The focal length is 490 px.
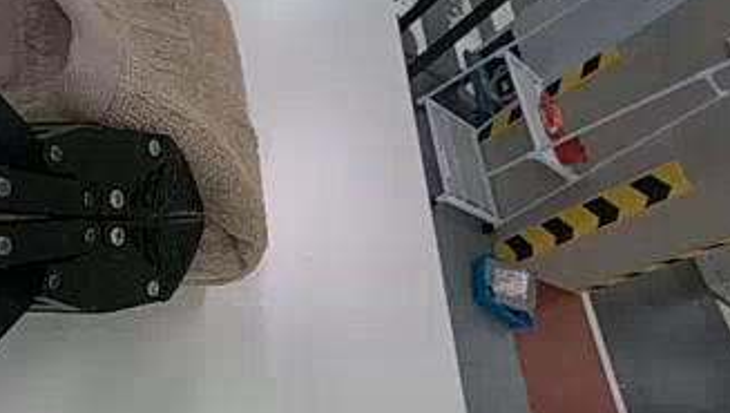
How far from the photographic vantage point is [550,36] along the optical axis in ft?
7.595

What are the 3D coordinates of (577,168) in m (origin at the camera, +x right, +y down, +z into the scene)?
(0.876, -0.157, 2.003)

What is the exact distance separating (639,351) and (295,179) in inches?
131.87

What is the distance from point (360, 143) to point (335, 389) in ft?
0.630

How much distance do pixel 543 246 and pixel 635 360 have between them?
141.5cm

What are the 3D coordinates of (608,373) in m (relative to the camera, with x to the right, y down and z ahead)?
(1.286, 0.885, 2.534)

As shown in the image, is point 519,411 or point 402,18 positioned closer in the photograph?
point 519,411

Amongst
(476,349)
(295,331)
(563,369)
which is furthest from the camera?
(563,369)

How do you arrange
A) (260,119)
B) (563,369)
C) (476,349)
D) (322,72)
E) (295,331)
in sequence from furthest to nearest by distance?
(563,369) > (476,349) > (322,72) > (260,119) > (295,331)

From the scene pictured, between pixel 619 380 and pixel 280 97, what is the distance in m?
2.878

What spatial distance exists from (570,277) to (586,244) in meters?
0.404

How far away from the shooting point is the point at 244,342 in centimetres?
23.7

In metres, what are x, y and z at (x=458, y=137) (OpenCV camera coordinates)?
(0.444, -0.328, 2.308)

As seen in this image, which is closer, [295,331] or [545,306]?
[295,331]

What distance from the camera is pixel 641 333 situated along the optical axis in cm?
320.5

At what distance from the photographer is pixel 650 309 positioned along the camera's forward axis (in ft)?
11.694

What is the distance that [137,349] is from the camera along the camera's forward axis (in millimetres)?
202

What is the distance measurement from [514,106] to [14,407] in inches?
96.02

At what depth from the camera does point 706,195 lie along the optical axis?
1.817 metres

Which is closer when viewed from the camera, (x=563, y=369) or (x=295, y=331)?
(x=295, y=331)

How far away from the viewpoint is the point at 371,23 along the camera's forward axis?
1.620 ft

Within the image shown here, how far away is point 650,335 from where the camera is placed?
3295 millimetres

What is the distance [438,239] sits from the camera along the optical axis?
6.425ft
